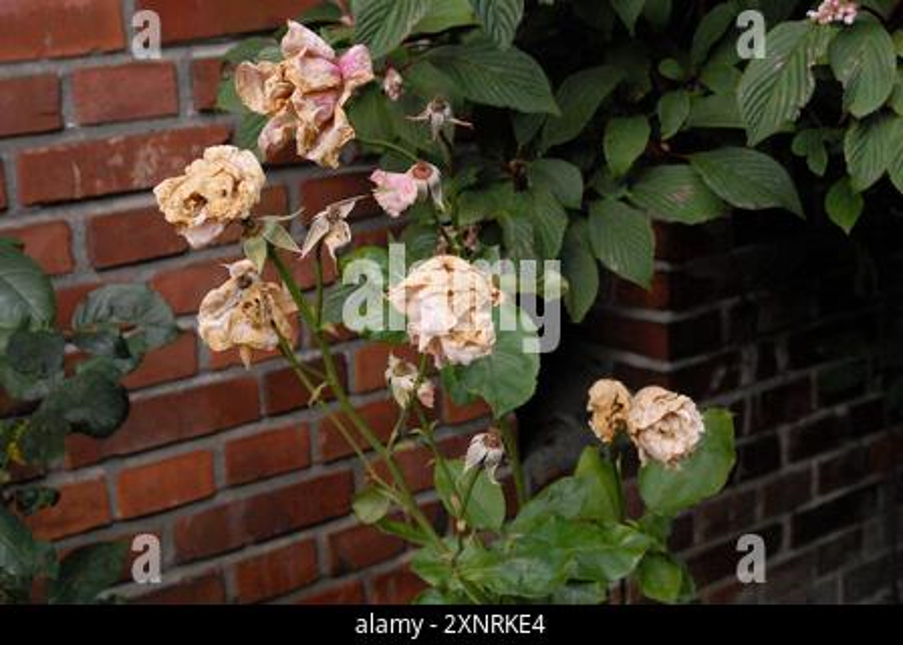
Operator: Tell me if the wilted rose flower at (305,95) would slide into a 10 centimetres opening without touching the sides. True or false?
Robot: True.
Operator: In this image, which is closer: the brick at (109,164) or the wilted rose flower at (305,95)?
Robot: The wilted rose flower.
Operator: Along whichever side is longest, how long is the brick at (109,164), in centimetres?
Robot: 18.3 centimetres.
